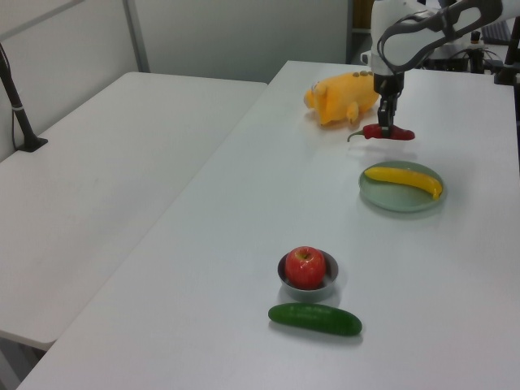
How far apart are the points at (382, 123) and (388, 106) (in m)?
0.048
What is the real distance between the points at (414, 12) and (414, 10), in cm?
0.3
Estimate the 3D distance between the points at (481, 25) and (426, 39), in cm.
10.3
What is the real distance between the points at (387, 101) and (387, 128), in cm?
8.2
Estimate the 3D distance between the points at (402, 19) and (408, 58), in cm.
13.4
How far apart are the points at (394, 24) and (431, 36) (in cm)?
15.1
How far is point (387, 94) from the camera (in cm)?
123.5
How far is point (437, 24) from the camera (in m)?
0.981
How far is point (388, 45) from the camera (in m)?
1.054
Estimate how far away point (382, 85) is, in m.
1.228
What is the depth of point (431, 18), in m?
0.986
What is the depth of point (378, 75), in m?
1.235
